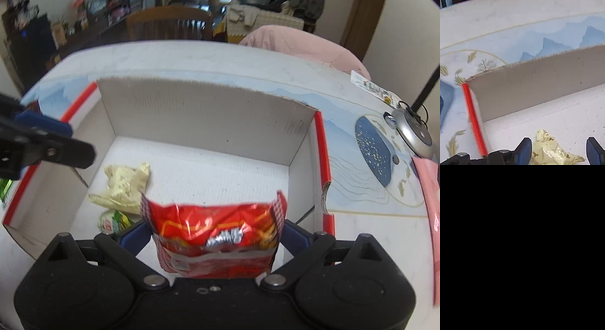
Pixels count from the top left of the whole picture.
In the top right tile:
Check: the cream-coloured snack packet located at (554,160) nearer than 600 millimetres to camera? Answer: yes
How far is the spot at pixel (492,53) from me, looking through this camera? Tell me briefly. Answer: Its depth is about 399 millimetres.
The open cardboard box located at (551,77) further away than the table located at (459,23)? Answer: no
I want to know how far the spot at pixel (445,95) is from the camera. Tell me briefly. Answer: About 338 millimetres from the camera.
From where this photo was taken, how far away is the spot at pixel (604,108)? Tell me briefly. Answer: It's 318 millimetres away.
